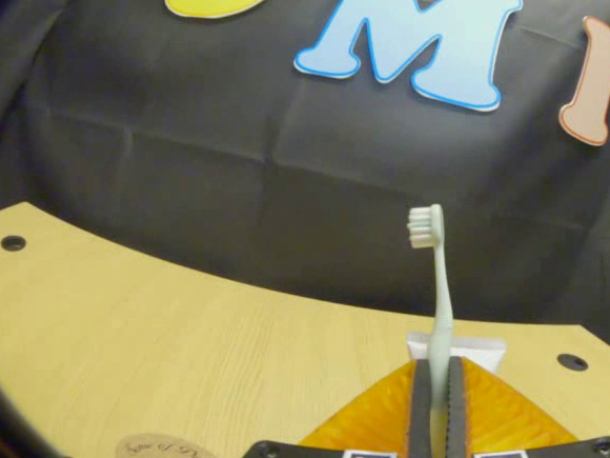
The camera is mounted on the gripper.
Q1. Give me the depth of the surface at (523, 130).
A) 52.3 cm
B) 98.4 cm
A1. A) 52.3 cm

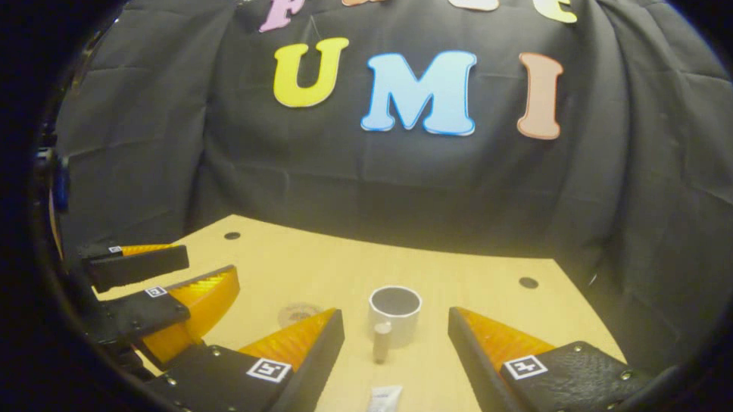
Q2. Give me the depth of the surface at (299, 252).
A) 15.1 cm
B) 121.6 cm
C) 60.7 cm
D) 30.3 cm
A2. C) 60.7 cm

